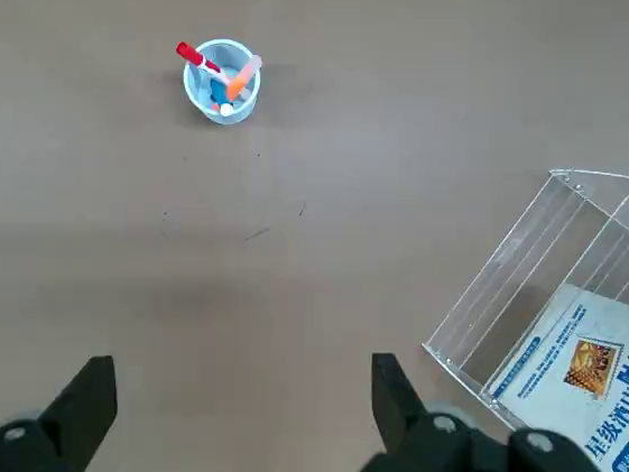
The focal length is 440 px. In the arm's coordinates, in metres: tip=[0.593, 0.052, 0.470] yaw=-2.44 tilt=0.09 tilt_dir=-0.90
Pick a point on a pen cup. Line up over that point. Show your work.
Pen cup: at (222, 80)
Where the gripper would land: (266, 233)
Gap right in the picture ~ -0.051 m
Gap up in the picture ~ 0.197 m
Picture right, in the arm's axes = (cos(yaw), sin(yaw)) = (cos(-2.44), sin(-2.44)) = (-0.764, -0.645)
Picture up, in the arm's axes = (-sin(yaw), cos(yaw)) = (0.645, -0.764)
Move = gap right * picture right + gap up * picture up = -0.051 * (-0.764, -0.645) + 0.197 * (0.645, -0.764) = (0.166, -0.118) m
Goal = tip + move = (0.593, 0.052) + (0.166, -0.118) = (0.759, -0.066) m
Distance to move = sqrt(0.166**2 + (-0.118)**2) = 0.204 m
Lined up to begin with (within 0.02 m)? 0.204 >= 0.02, so no
